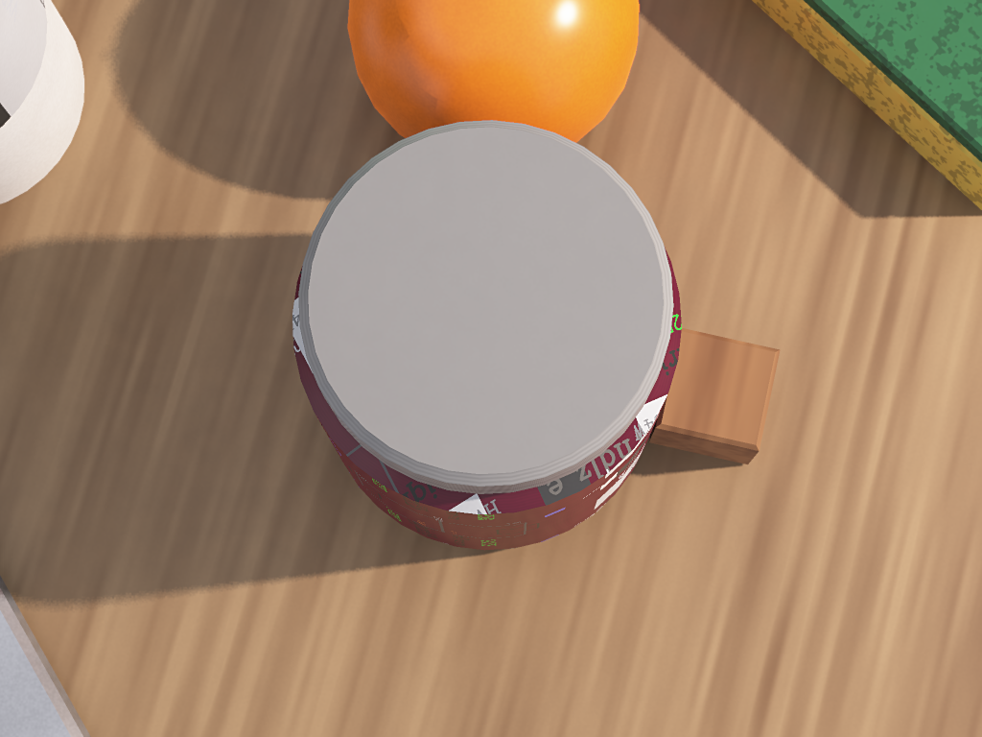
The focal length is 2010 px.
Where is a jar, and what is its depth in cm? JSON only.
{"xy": [487, 332], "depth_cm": 37.2}
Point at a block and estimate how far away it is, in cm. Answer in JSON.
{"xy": [717, 397], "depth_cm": 44.2}
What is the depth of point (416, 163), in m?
0.378
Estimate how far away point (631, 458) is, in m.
0.406
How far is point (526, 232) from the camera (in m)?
0.375
